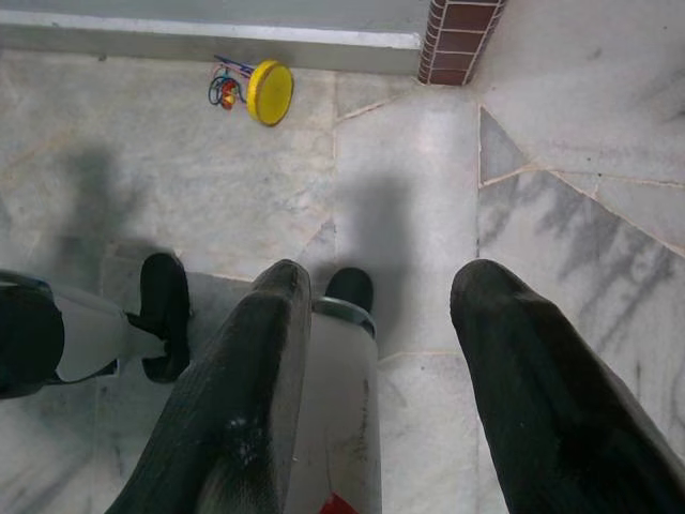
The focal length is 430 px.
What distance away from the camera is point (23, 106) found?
0.729 meters

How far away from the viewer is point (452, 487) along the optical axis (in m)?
0.648

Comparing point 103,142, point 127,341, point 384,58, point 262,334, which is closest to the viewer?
point 262,334

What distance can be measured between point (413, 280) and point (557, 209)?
9.11 inches

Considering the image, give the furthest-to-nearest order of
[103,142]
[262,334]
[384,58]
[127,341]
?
[103,142]
[384,58]
[127,341]
[262,334]

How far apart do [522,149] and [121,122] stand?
62.8 centimetres

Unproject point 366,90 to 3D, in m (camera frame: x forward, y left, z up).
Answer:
(0.656, -0.039, 0.246)

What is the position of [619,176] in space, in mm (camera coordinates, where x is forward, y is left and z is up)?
(616, -396, 110)

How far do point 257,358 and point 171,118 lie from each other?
719mm

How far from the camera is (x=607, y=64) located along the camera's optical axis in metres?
0.612

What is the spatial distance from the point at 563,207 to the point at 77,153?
767mm

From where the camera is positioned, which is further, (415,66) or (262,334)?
(415,66)

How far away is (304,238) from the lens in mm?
669

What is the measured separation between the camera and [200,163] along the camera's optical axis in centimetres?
68.8

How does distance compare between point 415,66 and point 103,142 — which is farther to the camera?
point 103,142

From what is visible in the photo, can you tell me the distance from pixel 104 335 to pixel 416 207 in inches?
17.23

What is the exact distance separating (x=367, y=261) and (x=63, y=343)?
1.320 feet

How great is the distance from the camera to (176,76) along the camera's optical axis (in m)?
0.691

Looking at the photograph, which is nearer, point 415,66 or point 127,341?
point 127,341

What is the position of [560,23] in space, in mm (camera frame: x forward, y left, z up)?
(616, -312, 328)

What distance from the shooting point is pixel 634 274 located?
0.623 meters

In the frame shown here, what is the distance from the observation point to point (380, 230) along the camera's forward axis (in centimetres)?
65.7

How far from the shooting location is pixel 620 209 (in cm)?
61.8
